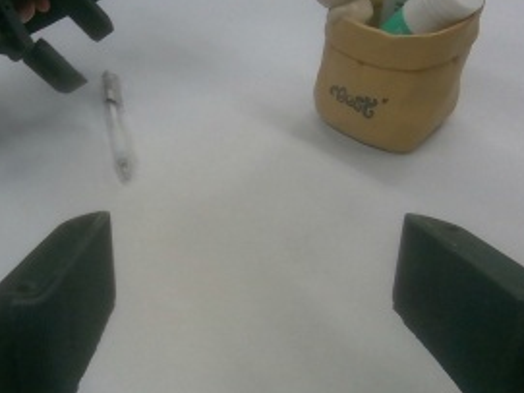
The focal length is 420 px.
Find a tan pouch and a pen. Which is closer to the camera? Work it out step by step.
Tan pouch: at (385, 91), depth ≈ 22.7 cm
Pen: at (113, 93), depth ≈ 36.2 cm
Comparison: 22.7 < 36.2
Closer: tan pouch
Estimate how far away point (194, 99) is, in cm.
33.5
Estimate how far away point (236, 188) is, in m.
0.26
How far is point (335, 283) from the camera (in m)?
0.21
